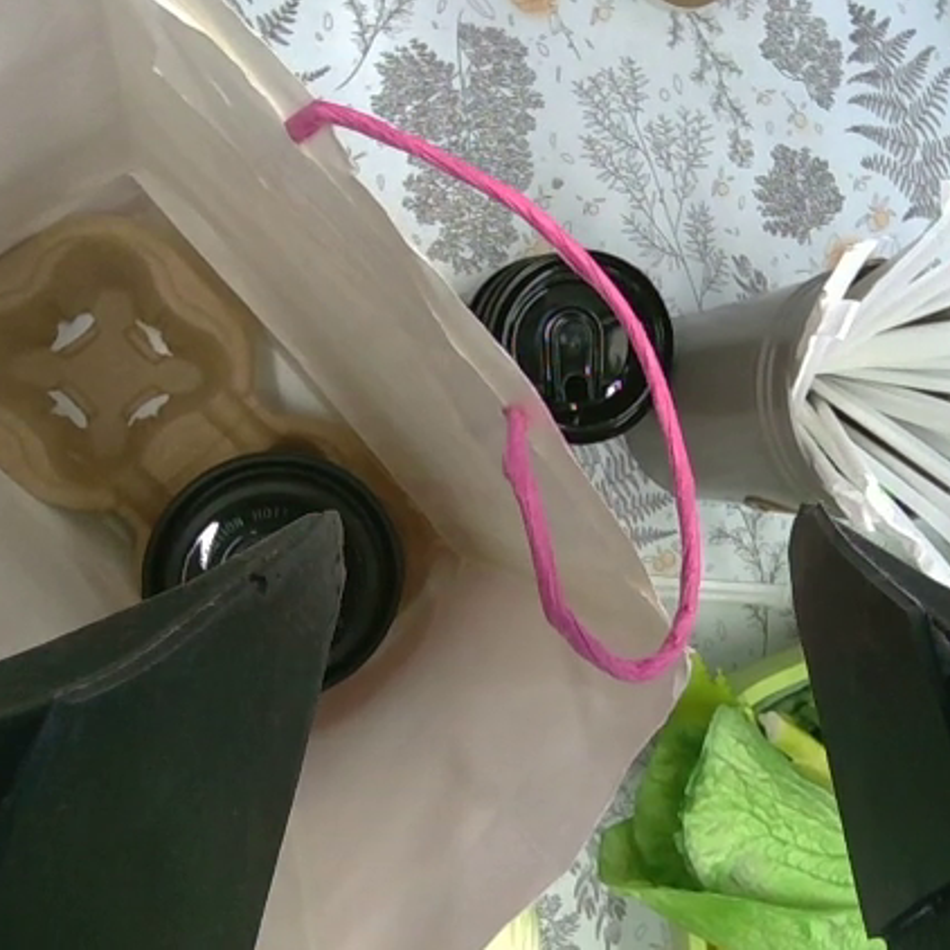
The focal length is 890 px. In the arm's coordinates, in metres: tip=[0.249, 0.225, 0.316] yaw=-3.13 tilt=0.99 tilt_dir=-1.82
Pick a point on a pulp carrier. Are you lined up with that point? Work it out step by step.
Pulp carrier: at (57, 354)
Spot straight below the gripper: (535, 528)
Offset right in the picture ≈ -0.122 m
Offset up in the picture ≈ 0.061 m
Picture right, in the arm's axes = (cos(yaw), sin(yaw)) = (cos(-3.13), sin(-3.13)) = (-1.000, -0.012)
Picture up, in the arm's axes = (-sin(yaw), cos(yaw)) = (0.012, -1.000)
Move = offset right × picture right + offset up × picture up = -0.122 × (-1.000, -0.012) + 0.061 × (0.012, -1.000) = (0.123, -0.060) m
Goal = tip + move = (0.249, 0.225) + (0.123, -0.060) = (0.372, 0.165) m
Distance to move = √(0.123² + (-0.060)²) = 0.137 m
Lined up (within 0.02 m)? 0.137 ≥ 0.02, so no
